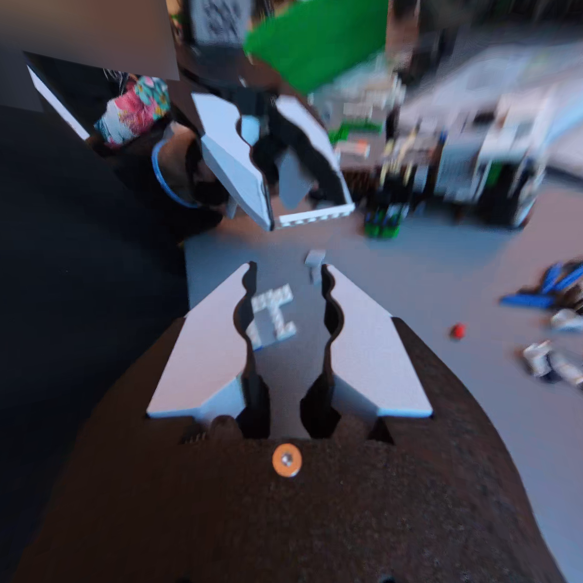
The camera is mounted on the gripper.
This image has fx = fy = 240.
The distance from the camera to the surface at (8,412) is 5.5 inches.
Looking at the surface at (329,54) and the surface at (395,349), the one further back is the surface at (329,54).
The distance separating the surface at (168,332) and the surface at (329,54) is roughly 24.3 inches.
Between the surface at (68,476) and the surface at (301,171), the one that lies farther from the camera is the surface at (301,171).
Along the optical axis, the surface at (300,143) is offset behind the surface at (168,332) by 3.2 inches.
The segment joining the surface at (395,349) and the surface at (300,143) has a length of 6.0 inches.
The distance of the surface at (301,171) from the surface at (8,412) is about 9.2 inches.
